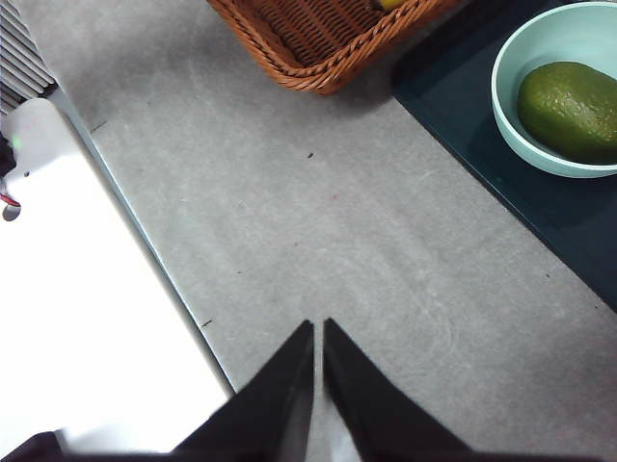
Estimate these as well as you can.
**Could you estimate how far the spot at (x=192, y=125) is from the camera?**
Roughly 15.7 inches

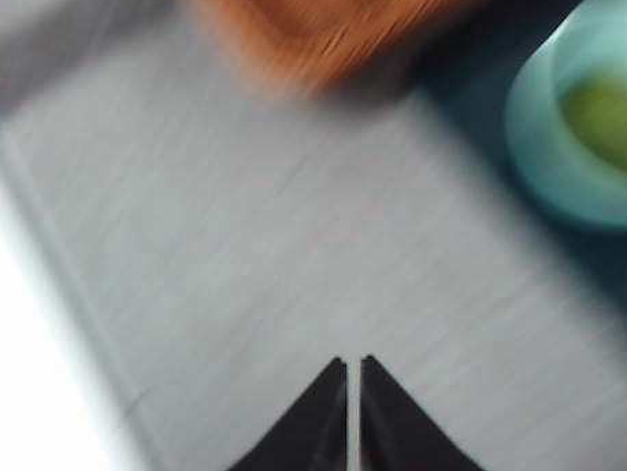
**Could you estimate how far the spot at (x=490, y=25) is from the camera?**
Roughly 15.8 inches

